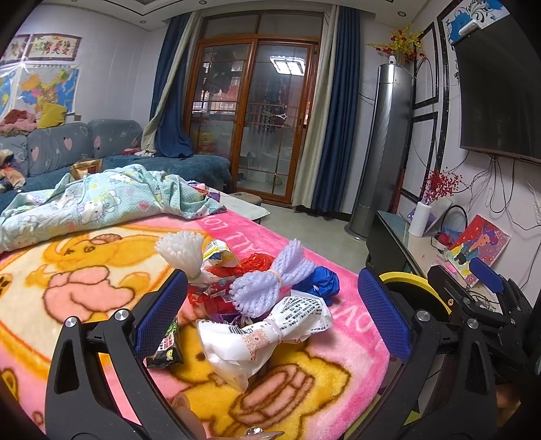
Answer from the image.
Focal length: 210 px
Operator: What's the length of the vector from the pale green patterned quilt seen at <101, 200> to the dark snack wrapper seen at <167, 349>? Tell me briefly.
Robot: approx 0.43 m
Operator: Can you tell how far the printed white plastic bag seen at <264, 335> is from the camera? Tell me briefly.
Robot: The depth is 0.18 m.
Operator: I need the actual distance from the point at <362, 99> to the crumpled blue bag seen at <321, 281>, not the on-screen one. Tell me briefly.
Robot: Best guess: 2.29 m.
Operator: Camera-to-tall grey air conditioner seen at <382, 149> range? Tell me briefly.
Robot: Around 1.65 m.
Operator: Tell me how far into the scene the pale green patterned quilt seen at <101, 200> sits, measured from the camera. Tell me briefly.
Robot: The depth is 0.40 m.
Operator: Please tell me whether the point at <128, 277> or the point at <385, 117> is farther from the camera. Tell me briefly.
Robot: The farther one is the point at <385, 117>.
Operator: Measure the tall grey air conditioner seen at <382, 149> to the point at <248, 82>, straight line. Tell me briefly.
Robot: Close to 1.78 m.
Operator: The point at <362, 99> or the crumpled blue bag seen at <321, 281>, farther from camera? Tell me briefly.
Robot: The point at <362, 99> is further away.
